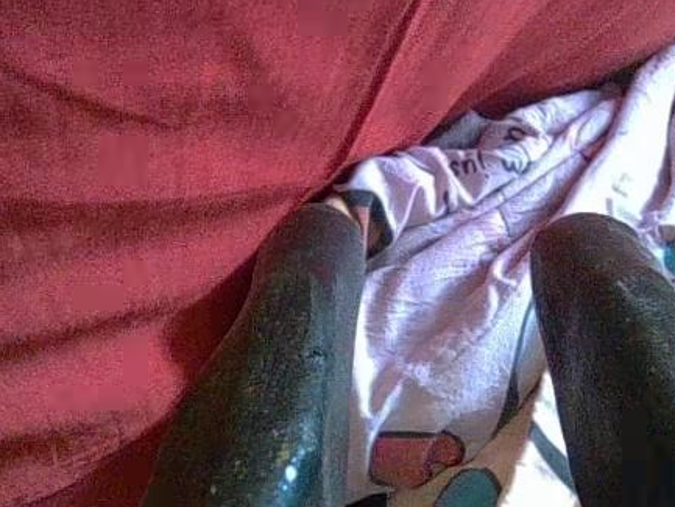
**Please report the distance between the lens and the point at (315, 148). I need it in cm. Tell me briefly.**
Looks like 24.6 centimetres.

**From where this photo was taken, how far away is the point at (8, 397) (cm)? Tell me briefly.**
Estimated at 24.3 centimetres.

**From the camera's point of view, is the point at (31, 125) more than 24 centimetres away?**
no

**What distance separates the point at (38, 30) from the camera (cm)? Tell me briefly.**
Approximately 12.1 centimetres.

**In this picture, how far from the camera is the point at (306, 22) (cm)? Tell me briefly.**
The camera is 16.8 centimetres from the point at (306, 22).

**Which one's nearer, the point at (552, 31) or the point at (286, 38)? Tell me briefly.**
The point at (286, 38).

